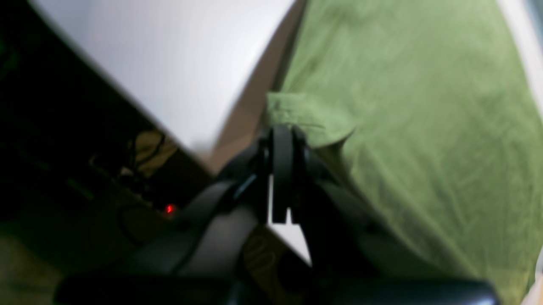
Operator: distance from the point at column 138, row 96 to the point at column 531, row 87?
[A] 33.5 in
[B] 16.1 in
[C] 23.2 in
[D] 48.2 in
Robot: C
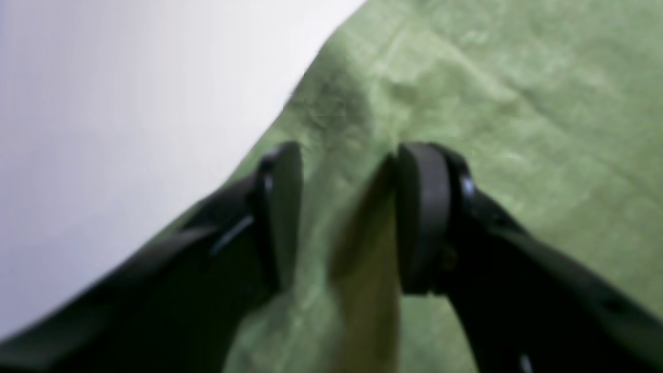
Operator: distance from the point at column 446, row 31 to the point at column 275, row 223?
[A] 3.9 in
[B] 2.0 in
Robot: A
